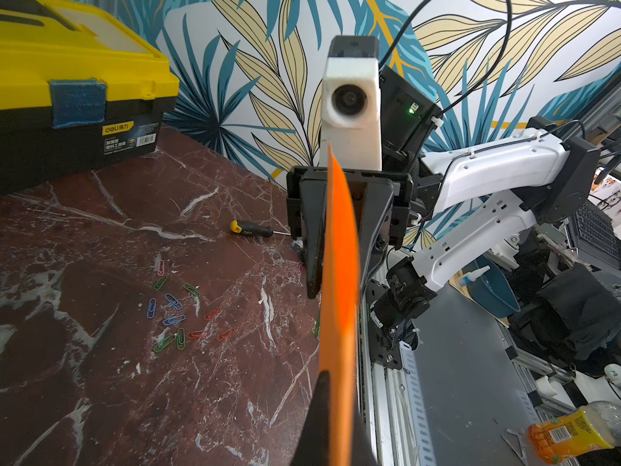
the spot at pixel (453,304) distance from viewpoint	757 millimetres
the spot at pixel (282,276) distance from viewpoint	520 millimetres
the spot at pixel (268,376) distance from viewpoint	381 millimetres
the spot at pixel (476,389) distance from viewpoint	555 millimetres
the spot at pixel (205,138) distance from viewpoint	720 millimetres
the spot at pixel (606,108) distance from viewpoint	532 millimetres
